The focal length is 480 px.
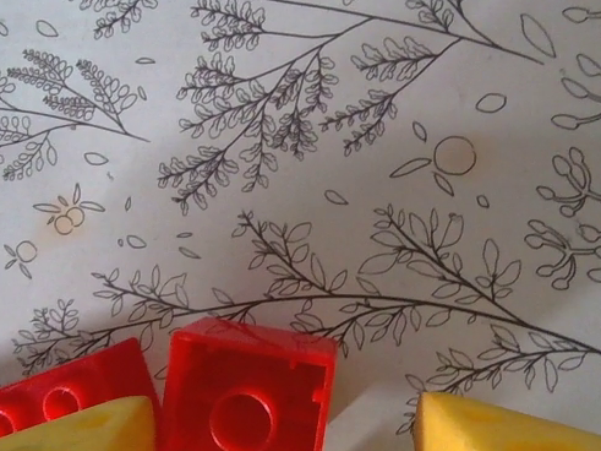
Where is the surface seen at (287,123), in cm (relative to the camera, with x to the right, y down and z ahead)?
(-0.3, -2.4, 11.3)

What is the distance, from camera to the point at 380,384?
0.11 metres

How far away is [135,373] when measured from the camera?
110 millimetres

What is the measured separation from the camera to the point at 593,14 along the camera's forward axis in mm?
105

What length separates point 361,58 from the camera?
11.1 centimetres

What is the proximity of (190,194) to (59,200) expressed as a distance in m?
0.04

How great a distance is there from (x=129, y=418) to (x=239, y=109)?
72 millimetres

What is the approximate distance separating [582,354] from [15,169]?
5.62 inches

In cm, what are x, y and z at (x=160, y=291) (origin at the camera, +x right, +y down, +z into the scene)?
(-3.4, 1.6, 11.6)

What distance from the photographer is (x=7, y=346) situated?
0.395 ft

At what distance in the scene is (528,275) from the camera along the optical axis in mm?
105

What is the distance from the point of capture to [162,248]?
0.380 feet

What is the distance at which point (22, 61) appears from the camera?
4.81 inches

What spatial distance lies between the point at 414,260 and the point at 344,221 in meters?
0.02

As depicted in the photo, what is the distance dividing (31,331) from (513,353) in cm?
11.7

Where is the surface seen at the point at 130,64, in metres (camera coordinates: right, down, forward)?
(-0.043, -0.040, 0.118)

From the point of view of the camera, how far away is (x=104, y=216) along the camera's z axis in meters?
0.12
